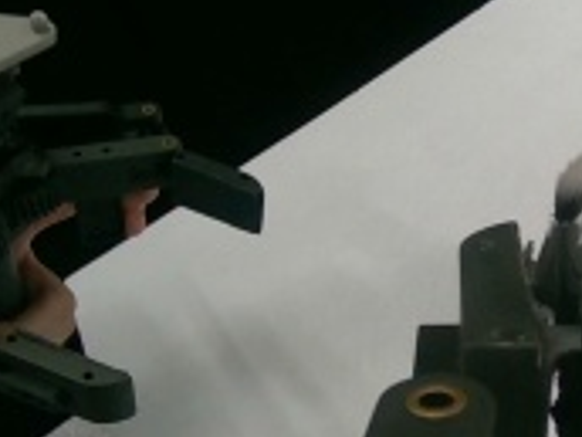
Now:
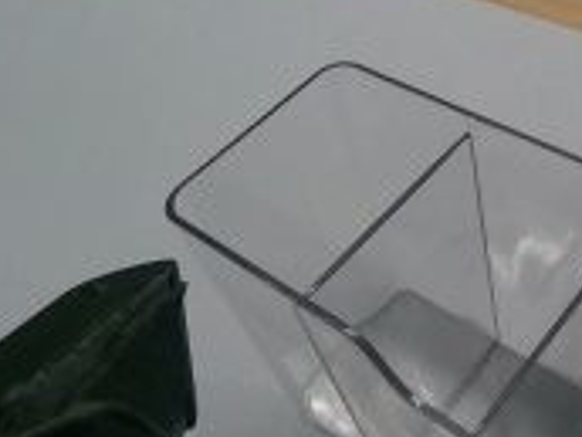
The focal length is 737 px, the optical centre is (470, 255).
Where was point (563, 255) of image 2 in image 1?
out of view
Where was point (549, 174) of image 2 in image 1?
out of view
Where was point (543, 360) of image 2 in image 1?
out of view
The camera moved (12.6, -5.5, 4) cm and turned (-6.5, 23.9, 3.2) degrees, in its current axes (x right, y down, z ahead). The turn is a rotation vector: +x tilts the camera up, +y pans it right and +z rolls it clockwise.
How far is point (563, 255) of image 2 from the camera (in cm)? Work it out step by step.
Same point in image 1: out of view, so can't triangulate
Depth ≈ 18.7 cm
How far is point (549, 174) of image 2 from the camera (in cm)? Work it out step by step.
Same point in image 1: out of view, so can't triangulate
Depth ≈ 16.6 cm
